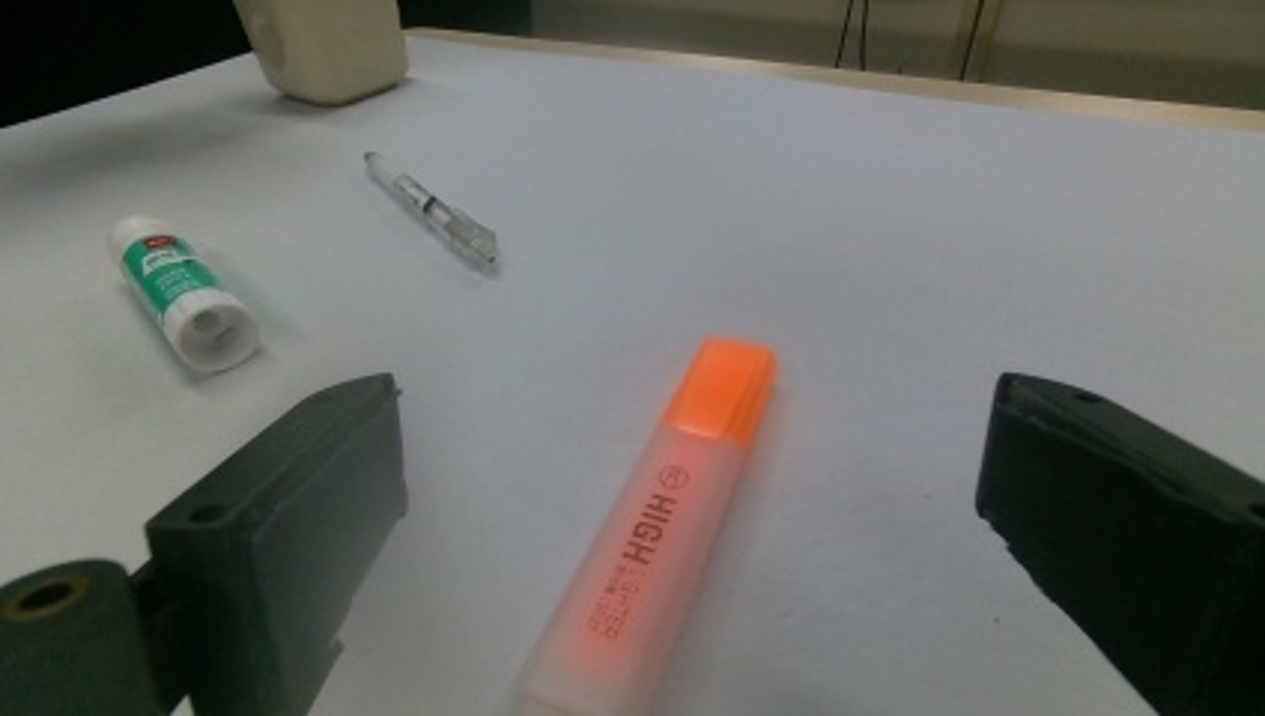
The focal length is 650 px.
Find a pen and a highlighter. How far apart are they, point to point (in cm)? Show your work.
Pen: at (472, 240), depth ≈ 26.2 cm
Highlighter: at (604, 648), depth ≈ 12.5 cm
Gap across the image ≈ 11.9 cm
Depth gap = 26.2 - 12.5 = 13.7 cm
Straight-line distance = √(gap across the image² + depth gap²) = √(11.9² + 13.7²) = 18.1 cm
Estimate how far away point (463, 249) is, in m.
0.264
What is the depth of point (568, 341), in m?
0.220
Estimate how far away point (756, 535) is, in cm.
15.8
